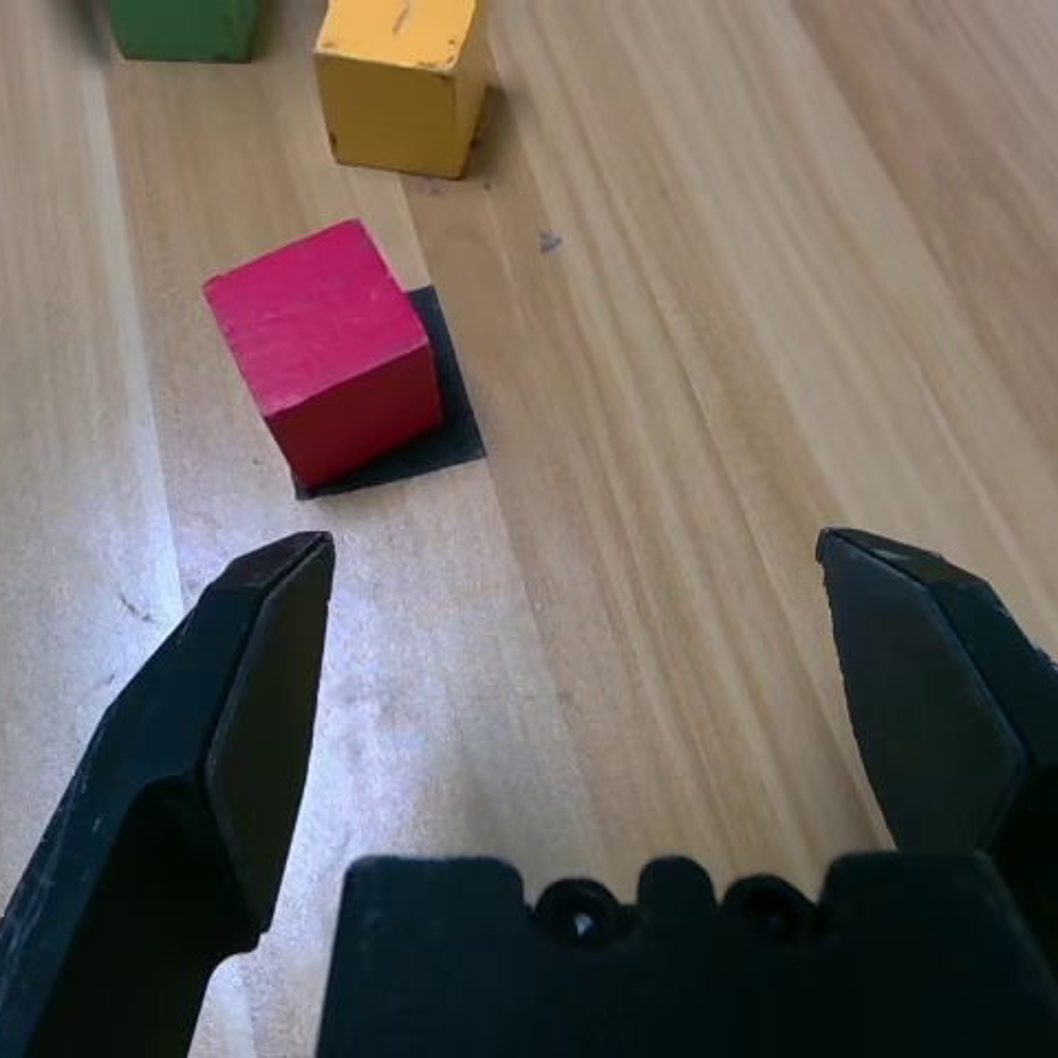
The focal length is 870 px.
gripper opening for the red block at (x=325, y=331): 39 mm.
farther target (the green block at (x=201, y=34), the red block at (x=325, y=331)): The green block.
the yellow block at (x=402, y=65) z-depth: 218 mm.
